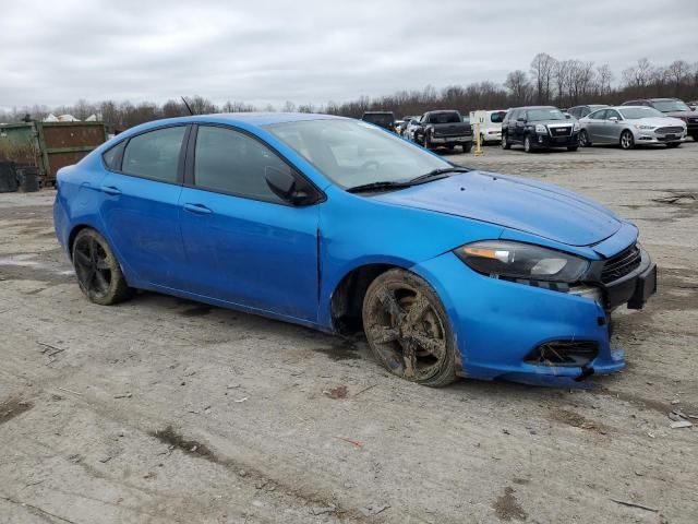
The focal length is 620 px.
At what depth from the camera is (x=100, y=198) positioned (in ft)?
16.6

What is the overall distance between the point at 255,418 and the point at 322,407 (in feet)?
1.17

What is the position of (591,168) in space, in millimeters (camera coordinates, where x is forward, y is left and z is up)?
(15781, -6161, 2367)

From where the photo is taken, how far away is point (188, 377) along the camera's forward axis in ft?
12.6

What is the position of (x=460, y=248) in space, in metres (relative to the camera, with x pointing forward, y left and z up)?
(3.28, -0.59, 0.07)

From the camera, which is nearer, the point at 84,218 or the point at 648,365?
the point at 648,365

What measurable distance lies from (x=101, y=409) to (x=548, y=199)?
2924mm

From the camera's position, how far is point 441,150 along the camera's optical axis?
88.4 feet

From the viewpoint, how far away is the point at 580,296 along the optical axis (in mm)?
3146

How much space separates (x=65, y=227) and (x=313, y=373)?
3037 millimetres

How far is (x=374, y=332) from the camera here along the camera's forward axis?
147 inches

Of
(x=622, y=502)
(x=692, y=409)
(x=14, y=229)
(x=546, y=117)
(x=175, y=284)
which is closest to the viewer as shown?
(x=622, y=502)

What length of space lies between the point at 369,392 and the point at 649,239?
4931 millimetres

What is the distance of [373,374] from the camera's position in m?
3.73

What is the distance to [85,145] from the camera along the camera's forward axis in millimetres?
18594

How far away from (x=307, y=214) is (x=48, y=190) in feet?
53.5

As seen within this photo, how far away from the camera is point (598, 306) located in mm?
3148

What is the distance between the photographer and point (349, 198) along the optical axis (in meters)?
3.70

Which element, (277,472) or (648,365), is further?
(648,365)

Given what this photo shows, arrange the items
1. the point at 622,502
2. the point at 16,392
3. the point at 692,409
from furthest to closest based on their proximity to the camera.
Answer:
the point at 16,392 > the point at 692,409 > the point at 622,502

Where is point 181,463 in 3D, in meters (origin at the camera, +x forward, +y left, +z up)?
(2.88, 0.78, -0.93)

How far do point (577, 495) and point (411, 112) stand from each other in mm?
74824

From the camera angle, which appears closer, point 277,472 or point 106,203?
point 277,472
